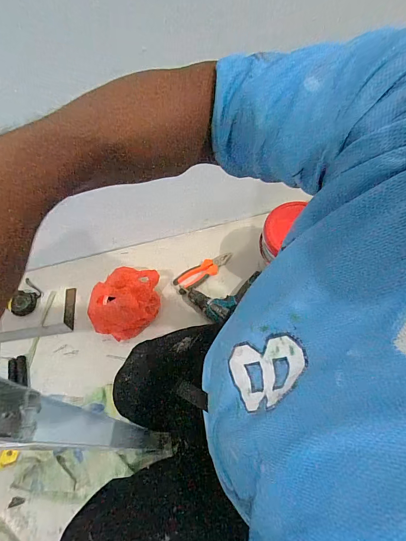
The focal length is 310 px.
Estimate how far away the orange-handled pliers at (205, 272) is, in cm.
93.6
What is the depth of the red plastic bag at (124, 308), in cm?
83.3
